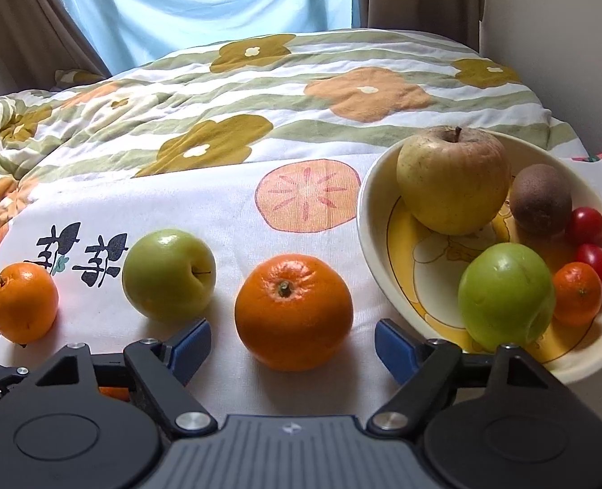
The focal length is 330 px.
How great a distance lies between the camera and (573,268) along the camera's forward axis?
142 mm

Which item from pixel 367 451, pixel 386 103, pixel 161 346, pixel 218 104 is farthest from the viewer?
pixel 218 104

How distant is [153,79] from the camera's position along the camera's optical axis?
923mm

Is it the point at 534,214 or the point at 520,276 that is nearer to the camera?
the point at 520,276

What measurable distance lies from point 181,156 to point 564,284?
63.3cm

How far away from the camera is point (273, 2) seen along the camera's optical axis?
114.4cm

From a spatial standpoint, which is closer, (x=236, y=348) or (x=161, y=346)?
(x=161, y=346)

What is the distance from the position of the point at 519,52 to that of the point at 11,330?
1372 mm

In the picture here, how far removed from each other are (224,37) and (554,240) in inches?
58.15

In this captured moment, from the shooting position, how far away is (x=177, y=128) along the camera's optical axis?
2.354 ft

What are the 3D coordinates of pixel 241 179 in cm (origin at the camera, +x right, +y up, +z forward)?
(-4.8, 5.3, 26.8)

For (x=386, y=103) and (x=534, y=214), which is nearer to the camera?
(x=534, y=214)

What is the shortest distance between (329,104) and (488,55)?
0.903 m

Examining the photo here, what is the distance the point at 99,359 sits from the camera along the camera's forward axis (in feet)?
0.256

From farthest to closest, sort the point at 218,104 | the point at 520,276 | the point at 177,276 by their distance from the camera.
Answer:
the point at 218,104 > the point at 177,276 > the point at 520,276

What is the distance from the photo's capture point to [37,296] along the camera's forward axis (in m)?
0.172

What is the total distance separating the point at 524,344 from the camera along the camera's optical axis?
0.126 metres

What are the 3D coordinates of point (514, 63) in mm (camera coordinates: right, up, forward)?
(764, 640, 881)

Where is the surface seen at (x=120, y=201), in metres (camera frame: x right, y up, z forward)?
(-0.162, 0.039, 0.269)

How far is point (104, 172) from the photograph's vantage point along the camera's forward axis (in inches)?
25.28

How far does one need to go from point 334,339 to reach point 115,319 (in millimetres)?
144

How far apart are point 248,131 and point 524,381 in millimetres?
636

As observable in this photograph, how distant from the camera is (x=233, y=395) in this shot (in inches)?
6.25
